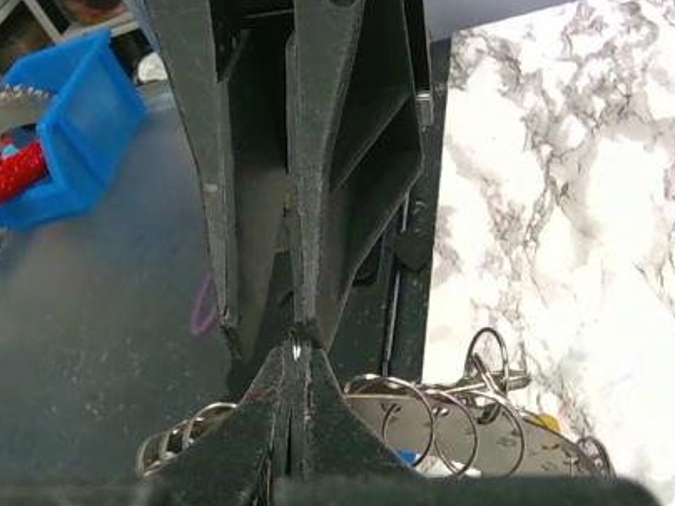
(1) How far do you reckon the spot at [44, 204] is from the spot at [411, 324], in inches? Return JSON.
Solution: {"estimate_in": 18.6}
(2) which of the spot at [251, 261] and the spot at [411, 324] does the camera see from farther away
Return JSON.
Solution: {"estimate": "spot at [411, 324]"}
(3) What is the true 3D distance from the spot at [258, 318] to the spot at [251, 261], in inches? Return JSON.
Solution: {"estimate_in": 0.5}
